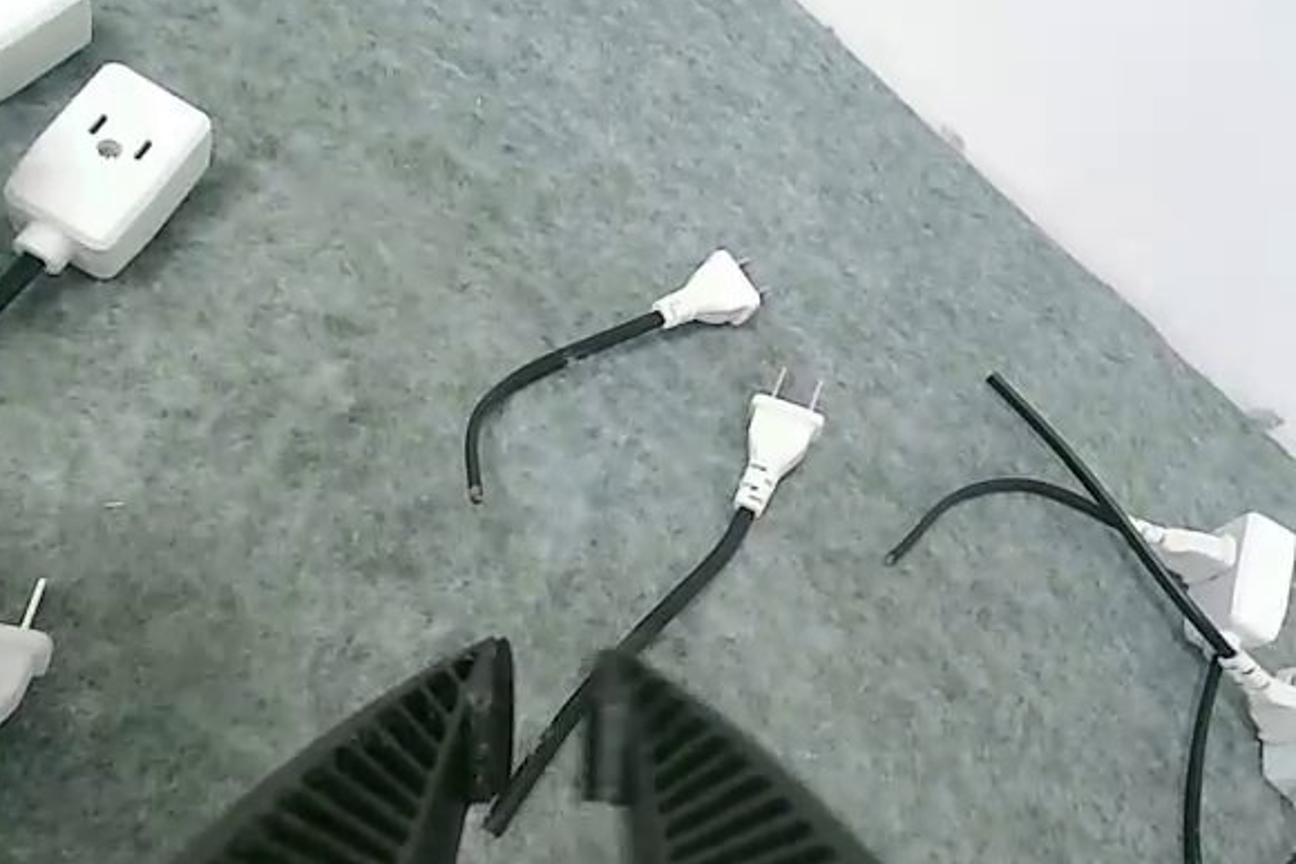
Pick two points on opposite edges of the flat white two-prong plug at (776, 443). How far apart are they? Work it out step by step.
Actual size ≈ 1.8 cm
Endpoints: (749, 439), (806, 449)
Apparent size = √((806 - 749)² + (449 - 439)²) = 58 px
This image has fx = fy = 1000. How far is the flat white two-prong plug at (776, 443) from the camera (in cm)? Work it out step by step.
Distance from the camera = focal length · actual size / apparent size = 1000 · 1.8 / 58 = 31.0 cm
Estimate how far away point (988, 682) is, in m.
0.324
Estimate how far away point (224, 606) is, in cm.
23.2
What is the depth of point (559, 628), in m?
0.264
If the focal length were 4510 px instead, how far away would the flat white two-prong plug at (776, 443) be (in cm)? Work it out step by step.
Distance from the camera = focal length · actual size / apparent size = 4510 · 1.8 / 58 = 140.0 cm
